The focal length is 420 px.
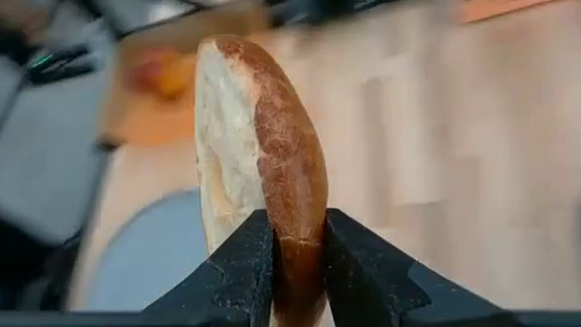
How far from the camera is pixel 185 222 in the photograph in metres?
0.527

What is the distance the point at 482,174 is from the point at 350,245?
0.407 m

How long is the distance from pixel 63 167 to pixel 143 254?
1659 mm

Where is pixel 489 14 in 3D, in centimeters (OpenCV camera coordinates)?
(24.7, -18.6, 52.3)

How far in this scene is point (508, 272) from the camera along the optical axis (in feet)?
1.296

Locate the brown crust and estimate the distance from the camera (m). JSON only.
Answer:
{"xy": [295, 164], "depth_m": 0.098}

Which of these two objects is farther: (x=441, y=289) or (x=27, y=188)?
(x=27, y=188)

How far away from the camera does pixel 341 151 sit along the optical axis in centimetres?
51.1

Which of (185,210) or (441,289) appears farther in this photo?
(185,210)

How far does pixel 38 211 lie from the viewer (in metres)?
1.822

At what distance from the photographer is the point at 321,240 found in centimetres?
9.8

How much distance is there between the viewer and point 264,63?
11.3 centimetres

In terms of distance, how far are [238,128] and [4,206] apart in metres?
2.296

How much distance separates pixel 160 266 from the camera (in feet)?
1.670

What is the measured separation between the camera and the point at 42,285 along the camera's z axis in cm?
50.7

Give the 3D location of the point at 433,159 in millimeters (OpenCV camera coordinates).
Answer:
(158, -5, 469)

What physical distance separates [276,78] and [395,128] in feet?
1.356
